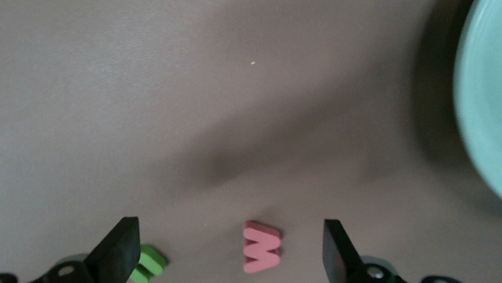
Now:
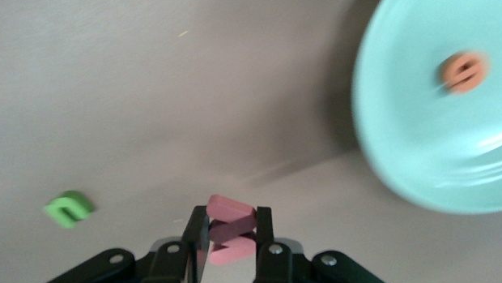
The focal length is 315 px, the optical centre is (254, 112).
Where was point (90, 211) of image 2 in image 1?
[164, 264]
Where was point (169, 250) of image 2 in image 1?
on the gripper
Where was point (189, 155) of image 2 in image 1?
[265, 192]
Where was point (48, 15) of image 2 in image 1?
[112, 62]
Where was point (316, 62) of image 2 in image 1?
[395, 74]
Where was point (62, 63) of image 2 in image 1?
[128, 110]
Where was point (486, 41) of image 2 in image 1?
out of view
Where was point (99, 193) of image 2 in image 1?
[171, 244]
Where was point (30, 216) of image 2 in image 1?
hidden
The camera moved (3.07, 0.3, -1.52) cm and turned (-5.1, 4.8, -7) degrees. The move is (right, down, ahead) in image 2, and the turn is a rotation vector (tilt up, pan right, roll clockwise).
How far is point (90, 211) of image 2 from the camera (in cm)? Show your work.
Match in image 1: (164, 264)
Lens distortion: small
Corrected for the turn = (164, 264) rotated by (5.1, -4.8, 7) degrees = (122, 221)
Parallax in x = 122 − 90 = 32 px
Pixels from centre = 122 − 254 = -132 px
Depth = (focal length × move right − pixels from centre × move ahead) / parallax = (315 × 3.07 − (-132) × (-1.52)) / 32 = (967.05 − 200.64) / 32 = 766.41 / 32 = 24.0 cm
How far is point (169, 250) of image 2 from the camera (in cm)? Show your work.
Match in image 1: it moves with the camera, so can't triangulate
Estimated depth ≈ 11.6 cm
